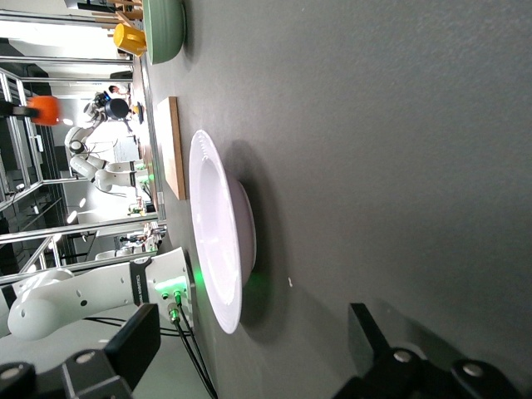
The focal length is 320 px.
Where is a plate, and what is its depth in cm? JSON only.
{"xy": [222, 215], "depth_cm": 39.7}
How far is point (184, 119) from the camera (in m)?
0.635
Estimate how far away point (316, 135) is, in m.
0.196
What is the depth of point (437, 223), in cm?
12.5
